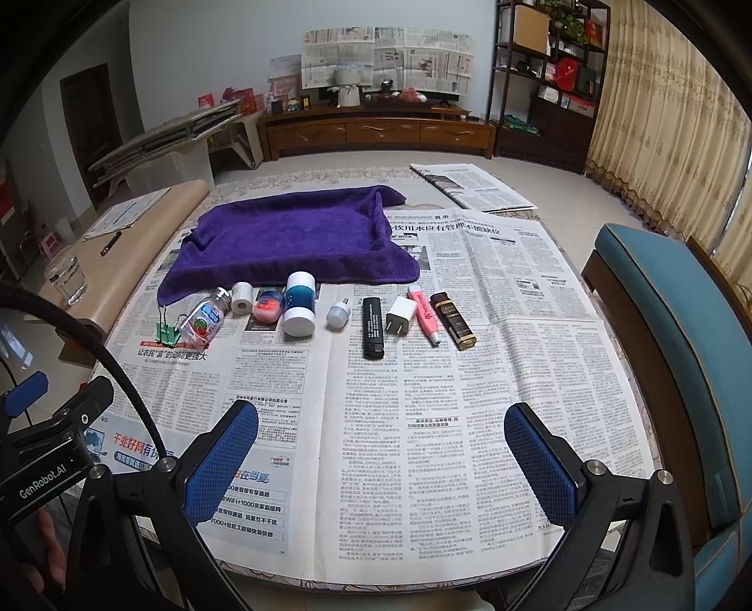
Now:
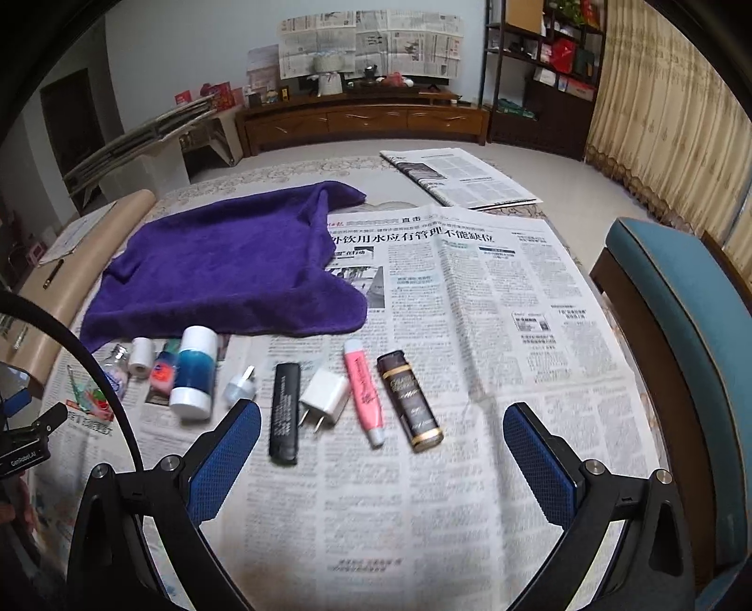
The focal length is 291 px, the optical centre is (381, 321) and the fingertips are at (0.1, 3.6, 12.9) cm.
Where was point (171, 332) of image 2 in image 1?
[267, 281]
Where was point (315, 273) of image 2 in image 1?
[387, 243]
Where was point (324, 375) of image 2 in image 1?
[402, 300]
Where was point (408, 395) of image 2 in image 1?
[452, 315]
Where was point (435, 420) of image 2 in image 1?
[470, 330]
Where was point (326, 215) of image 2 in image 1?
[382, 210]
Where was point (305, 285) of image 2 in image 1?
[381, 249]
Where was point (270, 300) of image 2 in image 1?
[357, 257]
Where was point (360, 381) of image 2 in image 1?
[422, 307]
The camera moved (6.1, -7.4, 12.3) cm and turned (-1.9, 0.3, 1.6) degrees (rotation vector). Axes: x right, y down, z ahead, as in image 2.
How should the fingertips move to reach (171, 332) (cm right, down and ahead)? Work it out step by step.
Match in image 1: (267, 281)
Lens distortion: too large to triangulate
Depth ≈ 24.3 cm
Right of the camera ≈ -21.6 cm
Down from the camera ≈ 1.1 cm
Offset = (right, down, depth) − fingertips = (-21.6, 1.1, 24.3) − (0.1, 3.6, 12.9) = (-21.7, -2.5, 11.4) cm
Would the fingertips close on that exact spot? no
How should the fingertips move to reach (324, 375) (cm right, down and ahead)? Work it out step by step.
Match in image 1: (402, 300)
Lens distortion: small
Corrected for the turn = (402, 300) rotated by (1.9, -0.3, -1.6) degrees = (400, 290)
Parallax in y = 290 − 375 = -85 px
Pixels from centre = 290 − 321 = -31 px
Depth = (focal length × move down − pixels from centre × move ahead) ÷ parallax = (291 × (-7.4) − (-31) × 12.3) ÷ (-85) = (-2153.4 − (-381.3)) ÷ (-85) = -1772.1 ÷ (-85) = 20.8 cm
Right of the camera ≈ -4.2 cm
Down from the camera ≈ 4.0 cm
Offset = (right, down, depth) − fingertips = (-4.2, 4.0, 20.8) − (0.1, 3.6, 12.9) = (-4.3, 0.4, 7.9) cm
Would the fingertips close on that exact spot? no
